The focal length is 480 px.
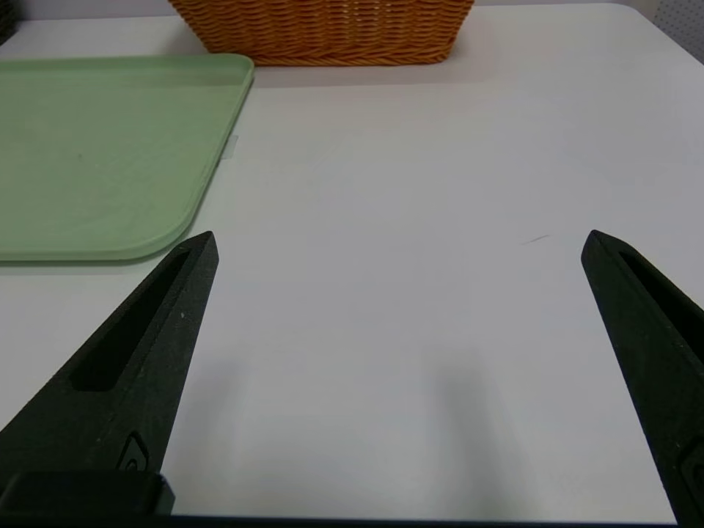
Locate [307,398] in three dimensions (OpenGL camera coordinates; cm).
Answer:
(-1.9, -5.7, -20.0)

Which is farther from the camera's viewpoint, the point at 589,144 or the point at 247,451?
the point at 589,144

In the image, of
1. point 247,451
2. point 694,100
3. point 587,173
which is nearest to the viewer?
point 247,451

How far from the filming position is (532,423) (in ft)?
0.613

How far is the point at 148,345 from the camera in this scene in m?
0.081

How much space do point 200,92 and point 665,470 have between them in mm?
420

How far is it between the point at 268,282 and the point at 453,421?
0.381 ft

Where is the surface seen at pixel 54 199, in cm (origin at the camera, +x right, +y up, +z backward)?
(-19.2, 4.1, -30.7)

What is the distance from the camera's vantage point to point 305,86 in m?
0.415

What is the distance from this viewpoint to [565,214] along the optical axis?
0.278m

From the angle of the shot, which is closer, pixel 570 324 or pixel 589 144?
pixel 570 324

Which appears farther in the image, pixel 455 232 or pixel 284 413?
pixel 455 232

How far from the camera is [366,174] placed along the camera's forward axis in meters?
0.316

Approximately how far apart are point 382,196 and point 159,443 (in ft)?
0.764

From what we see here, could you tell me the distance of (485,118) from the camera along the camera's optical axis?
1.189ft

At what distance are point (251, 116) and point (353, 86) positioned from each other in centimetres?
9.4

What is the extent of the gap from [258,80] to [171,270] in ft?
1.216

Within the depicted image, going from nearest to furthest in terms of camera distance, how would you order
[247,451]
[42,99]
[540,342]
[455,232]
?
[247,451] → [540,342] → [455,232] → [42,99]

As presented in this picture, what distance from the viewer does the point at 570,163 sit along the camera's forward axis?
0.314m

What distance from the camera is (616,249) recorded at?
0.106 meters

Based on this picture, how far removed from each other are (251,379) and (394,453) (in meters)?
0.069

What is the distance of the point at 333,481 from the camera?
0.573ft

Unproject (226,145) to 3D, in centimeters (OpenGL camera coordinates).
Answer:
(-9.2, 8.7, -35.1)
